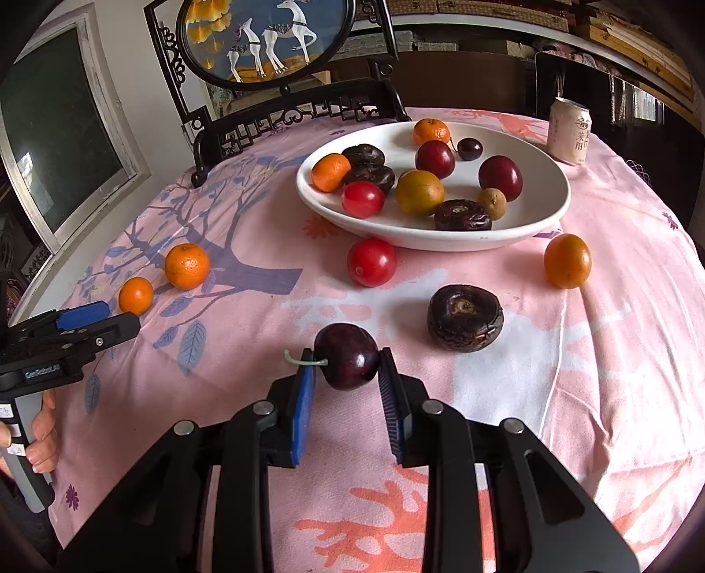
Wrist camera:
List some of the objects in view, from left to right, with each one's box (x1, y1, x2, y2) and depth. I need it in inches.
1. white oval plate: [296, 122, 571, 252], 7.0 in
2. dark brown water chestnut: [314, 323, 379, 390], 4.5 in
3. red cherry tomato: [341, 181, 385, 219], 7.7 in
4. dark brown water chestnut: [342, 144, 385, 167], 9.2 in
5. dark brown water chestnut: [343, 164, 395, 196], 8.4 in
6. red cherry tomato: [347, 238, 397, 287], 6.3 in
7. dark brown water chestnut: [427, 285, 504, 352], 4.9 in
8. dark brown water chestnut: [434, 199, 492, 231], 6.4 in
9. small brown longan: [477, 188, 507, 221], 6.7 in
10. yellow-orange cherry tomato: [544, 234, 592, 289], 5.0 in

